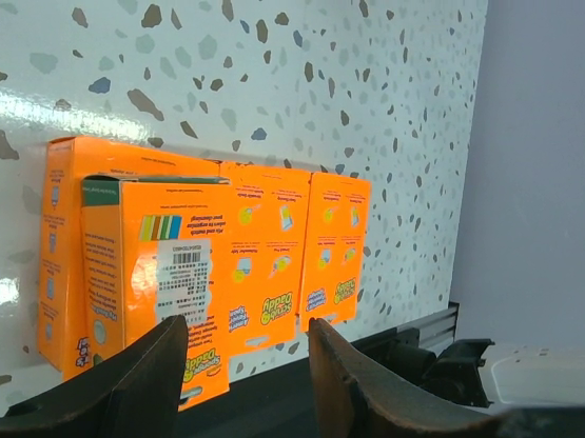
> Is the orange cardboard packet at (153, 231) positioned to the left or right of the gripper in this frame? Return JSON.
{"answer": "left"}
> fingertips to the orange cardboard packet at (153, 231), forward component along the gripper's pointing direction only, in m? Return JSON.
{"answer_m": 0.067}
